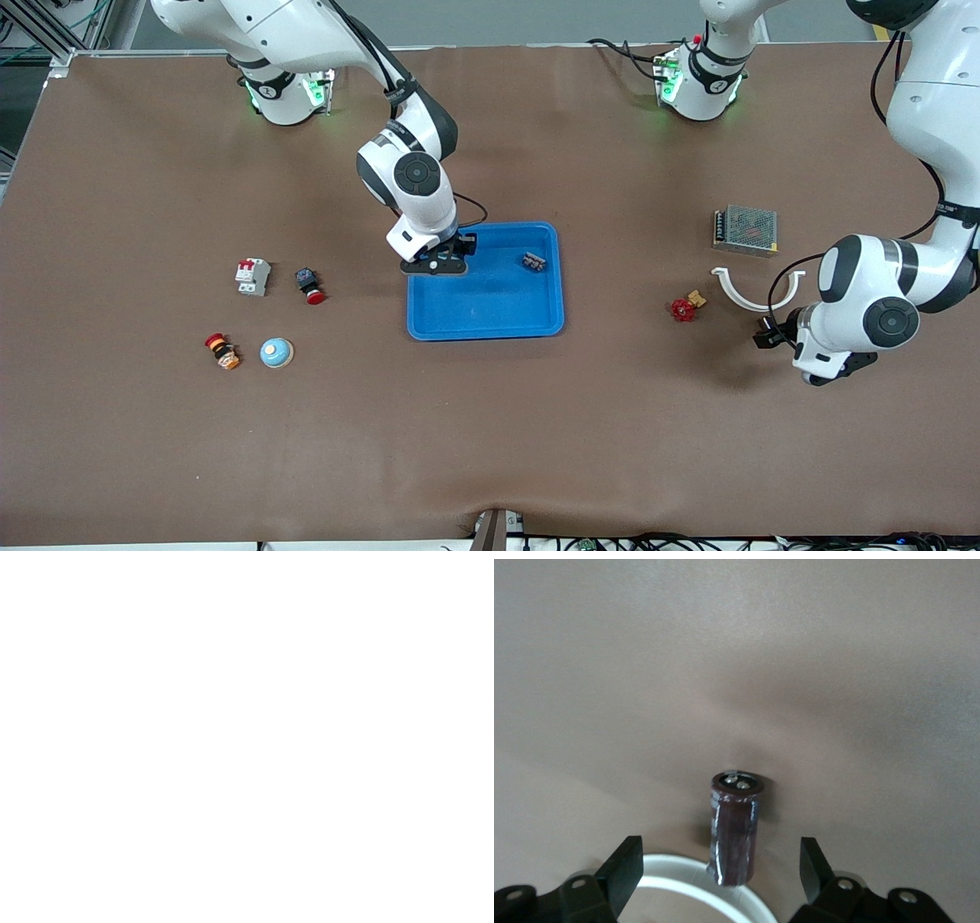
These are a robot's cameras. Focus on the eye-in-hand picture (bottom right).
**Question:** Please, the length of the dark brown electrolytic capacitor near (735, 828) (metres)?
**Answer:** 0.067 meters

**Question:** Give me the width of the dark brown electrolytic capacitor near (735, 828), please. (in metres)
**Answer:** 0.025 meters

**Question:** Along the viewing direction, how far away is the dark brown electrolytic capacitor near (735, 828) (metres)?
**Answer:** 0.160 meters

